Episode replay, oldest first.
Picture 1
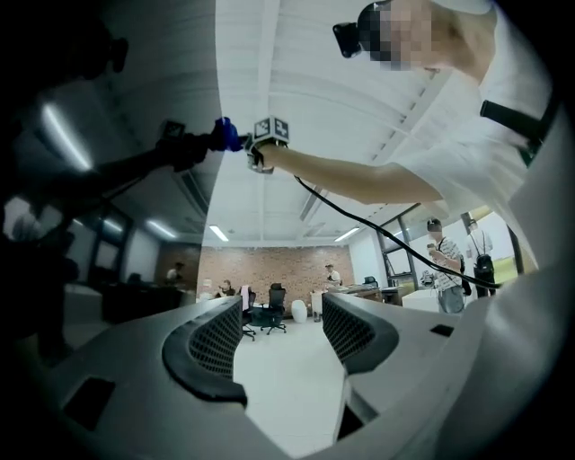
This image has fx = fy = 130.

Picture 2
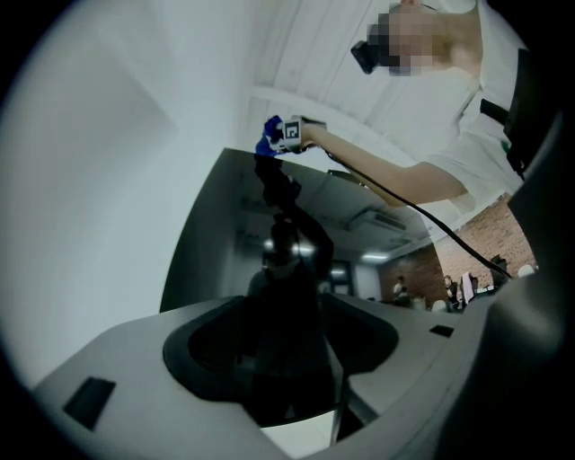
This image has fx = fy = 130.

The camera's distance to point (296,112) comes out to 1.21 m.
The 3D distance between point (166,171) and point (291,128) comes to 0.36 m.
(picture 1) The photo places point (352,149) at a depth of 1.75 m.
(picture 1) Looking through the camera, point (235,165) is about 1.93 m away.
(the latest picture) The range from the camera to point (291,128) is 0.29 m.
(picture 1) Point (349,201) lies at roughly 2.90 m from the camera.
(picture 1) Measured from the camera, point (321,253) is 5.03 m away.
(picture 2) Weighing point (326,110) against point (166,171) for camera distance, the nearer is point (166,171).
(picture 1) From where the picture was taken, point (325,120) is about 1.36 m away.
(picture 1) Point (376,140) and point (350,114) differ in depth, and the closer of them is point (350,114).
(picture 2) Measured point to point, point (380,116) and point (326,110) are 0.72 m apart.
